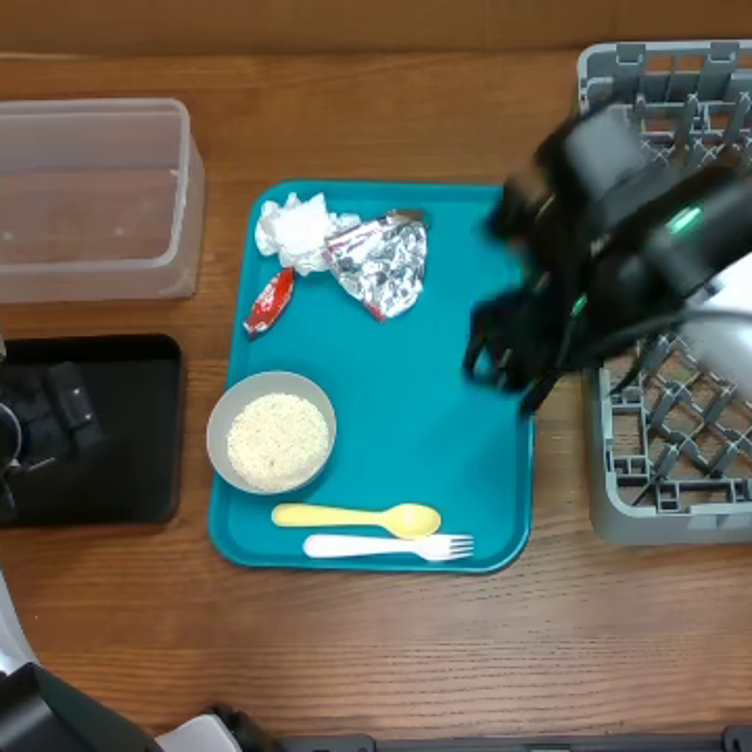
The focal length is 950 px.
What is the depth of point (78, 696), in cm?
43.2
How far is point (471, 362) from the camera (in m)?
0.699
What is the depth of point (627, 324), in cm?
60.2
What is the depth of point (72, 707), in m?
0.418
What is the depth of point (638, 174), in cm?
55.9
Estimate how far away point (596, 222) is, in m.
0.552
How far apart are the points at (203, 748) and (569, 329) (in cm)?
37.1
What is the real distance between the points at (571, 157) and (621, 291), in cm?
9.6
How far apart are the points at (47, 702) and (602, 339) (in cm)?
37.6
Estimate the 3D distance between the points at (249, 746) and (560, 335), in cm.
37.8
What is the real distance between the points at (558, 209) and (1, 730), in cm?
39.5
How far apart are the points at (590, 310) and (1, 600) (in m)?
0.365
